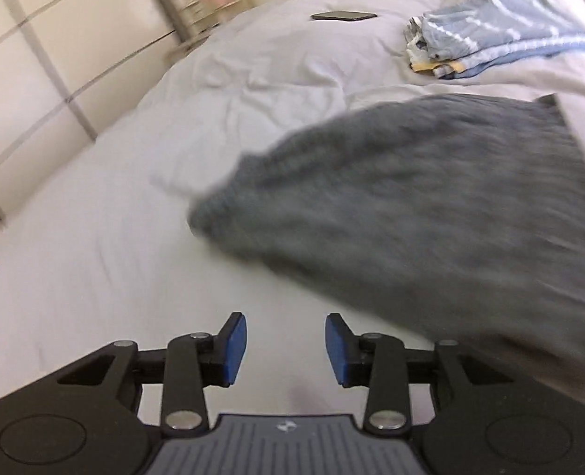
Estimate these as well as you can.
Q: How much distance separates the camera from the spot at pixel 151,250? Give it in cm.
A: Approximately 44.7 centimetres
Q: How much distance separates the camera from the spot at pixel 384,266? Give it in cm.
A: Approximately 22.2 centimetres
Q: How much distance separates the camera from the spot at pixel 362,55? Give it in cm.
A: Approximately 62.7 centimetres
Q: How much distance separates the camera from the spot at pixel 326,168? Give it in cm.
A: Approximately 33.9 centimetres
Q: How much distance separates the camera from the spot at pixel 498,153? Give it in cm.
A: Approximately 26.0 centimetres
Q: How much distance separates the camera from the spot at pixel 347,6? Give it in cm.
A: Approximately 83.4 centimetres
